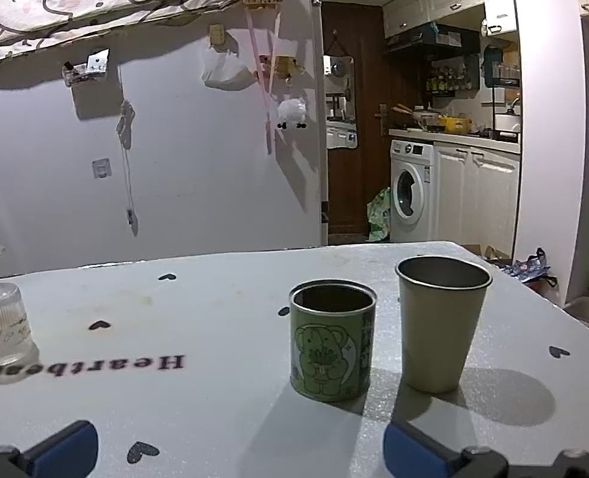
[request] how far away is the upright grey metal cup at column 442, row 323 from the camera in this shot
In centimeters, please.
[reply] 33.1 centimetres
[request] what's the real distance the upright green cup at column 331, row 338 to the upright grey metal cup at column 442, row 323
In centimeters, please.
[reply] 8.8 centimetres
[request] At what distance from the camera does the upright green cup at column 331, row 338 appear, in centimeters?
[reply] 33.6 centimetres
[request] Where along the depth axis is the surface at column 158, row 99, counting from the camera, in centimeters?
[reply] 121.2 centimetres
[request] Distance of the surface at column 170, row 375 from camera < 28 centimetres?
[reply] No
